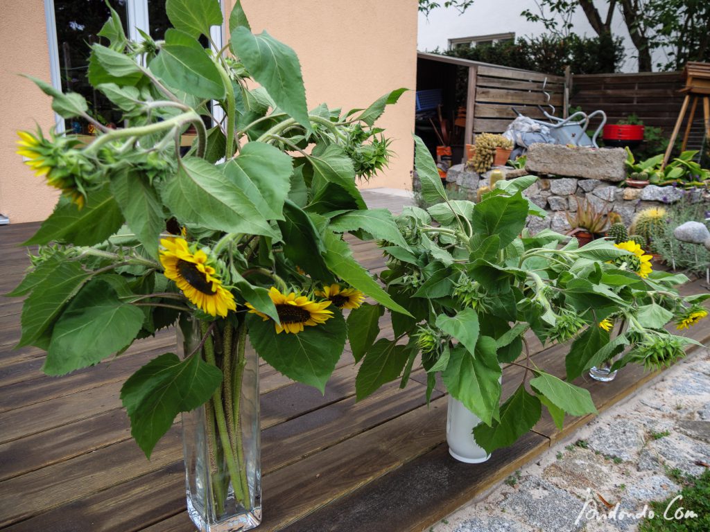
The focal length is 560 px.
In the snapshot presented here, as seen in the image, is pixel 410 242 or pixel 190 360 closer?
pixel 190 360

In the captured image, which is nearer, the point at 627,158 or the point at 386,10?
the point at 627,158

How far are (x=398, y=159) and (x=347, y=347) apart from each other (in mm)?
4148

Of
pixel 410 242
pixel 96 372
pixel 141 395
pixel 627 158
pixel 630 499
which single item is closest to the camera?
pixel 141 395

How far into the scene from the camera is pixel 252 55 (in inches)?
22.2

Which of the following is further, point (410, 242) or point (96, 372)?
point (96, 372)

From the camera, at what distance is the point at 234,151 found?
0.66 metres

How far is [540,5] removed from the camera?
9.04m

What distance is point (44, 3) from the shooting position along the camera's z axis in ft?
11.4

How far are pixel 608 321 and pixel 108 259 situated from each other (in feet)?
2.77

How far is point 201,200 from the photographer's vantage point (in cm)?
49

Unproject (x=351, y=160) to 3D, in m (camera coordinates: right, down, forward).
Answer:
(0.00, -0.13, 0.69)

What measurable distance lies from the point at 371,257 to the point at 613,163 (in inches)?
101

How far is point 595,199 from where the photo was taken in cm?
438

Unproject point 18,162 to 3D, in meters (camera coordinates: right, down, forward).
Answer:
(-2.18, -0.67, 3.64)

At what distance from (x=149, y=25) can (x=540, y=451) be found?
12.6ft

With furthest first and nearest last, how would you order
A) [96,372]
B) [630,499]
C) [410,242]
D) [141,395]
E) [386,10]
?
[386,10], [96,372], [630,499], [410,242], [141,395]

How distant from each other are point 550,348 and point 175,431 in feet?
3.69

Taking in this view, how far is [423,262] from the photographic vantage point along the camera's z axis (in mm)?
869

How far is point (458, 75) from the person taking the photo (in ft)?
28.4

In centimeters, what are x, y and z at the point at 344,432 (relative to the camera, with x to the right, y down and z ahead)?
(-2, 35, 117)

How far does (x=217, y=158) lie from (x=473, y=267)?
1.25ft

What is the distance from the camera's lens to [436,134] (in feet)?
28.9
